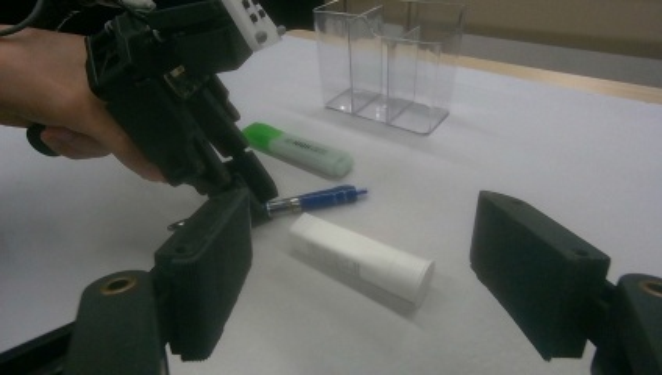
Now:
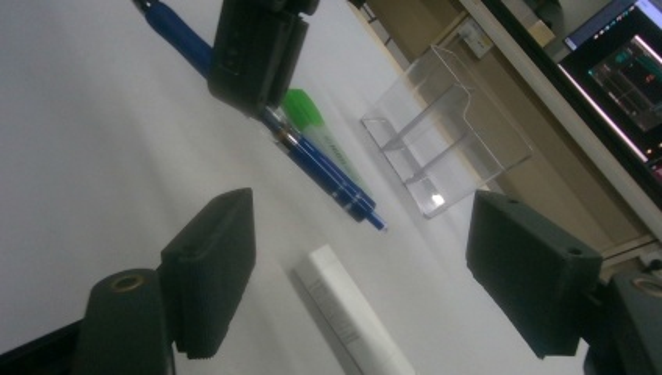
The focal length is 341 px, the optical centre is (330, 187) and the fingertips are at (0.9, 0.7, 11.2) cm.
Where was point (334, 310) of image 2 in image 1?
[333, 256]
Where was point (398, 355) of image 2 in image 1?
[402, 256]
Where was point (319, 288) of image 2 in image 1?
[312, 248]
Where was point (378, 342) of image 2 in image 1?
[377, 257]
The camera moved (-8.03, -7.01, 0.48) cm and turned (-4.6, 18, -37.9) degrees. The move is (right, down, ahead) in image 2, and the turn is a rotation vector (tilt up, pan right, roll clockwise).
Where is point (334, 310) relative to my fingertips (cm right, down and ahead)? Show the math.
In image 1: (333, 256)
Lens distortion: small
Without the rotation = (333, 256) rotated by (4.6, -18, 37.9) degrees = (194, 184)
Disparity in x = 194 - 334 = -140 px
Pixels from centre = 194 - 330 = -136 px
Depth = (focal length * move right - pixels from centre * move ahead) / disparity = (341 * (-8.03) - (-136) * 0.48) / (-140) = (-2738.23 - (-65.28)) / (-140) = -2672.95 / (-140) = 19.1 cm
Right of the camera = (x - centre x) * depth / focal length = (334 - 330) * 19.1 / 341 = 0.2 cm
Down from the camera = (y - centre y) * depth / focal length = (310 - 187) * 19.1 / 341 = 6.9 cm
From the fingertips = (right, down, depth) - fingertips = (0.2, 6.9, 19.1) - (0.9, 0.7, 11.2) = (-0.7, 6.2, 7.9) cm
Between the fingers? no
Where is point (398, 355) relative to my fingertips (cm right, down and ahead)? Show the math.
In image 1: (402, 256)
Lens distortion: small
Without the rotation = (402, 256) rotated by (4.6, -18, 37.9) degrees = (253, 225)
Disparity in x = 253 - 398 = -145 px
Pixels from centre = 253 - 330 = -77 px
Depth = (focal length * move right - pixels from centre * move ahead) / disparity = (341 * (-8.03) - (-77) * 0.48) / (-145) = (-2738.23 - (-36.96)) / (-145) = -2701.27 / (-145) = 18.6 cm
Right of the camera: about 3.8 cm
Down from the camera: about 9.3 cm
From the fingertips = (right, down, depth) - fingertips = (3.8, 9.3, 18.6) - (0.9, 0.7, 11.2) = (2.9, 8.6, 7.4) cm
Between the fingers? no
